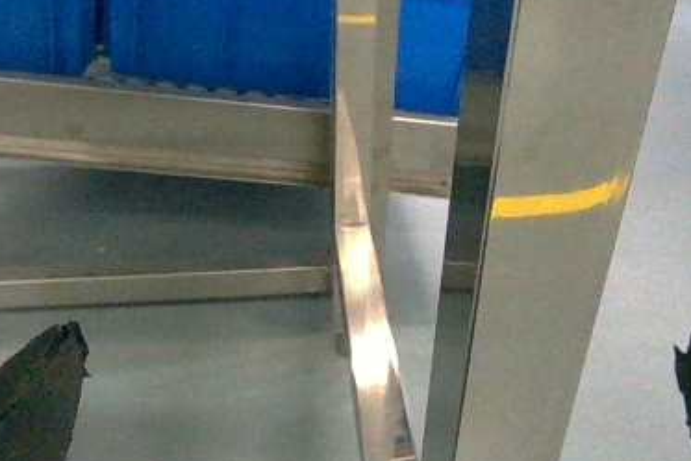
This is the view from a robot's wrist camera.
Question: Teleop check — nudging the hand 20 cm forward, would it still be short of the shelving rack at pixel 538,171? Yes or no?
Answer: No

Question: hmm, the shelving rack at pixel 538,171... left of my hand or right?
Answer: right

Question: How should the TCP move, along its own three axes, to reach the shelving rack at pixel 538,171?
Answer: 4.9 cm to the right; 2.4 cm down; 9.2 cm forward

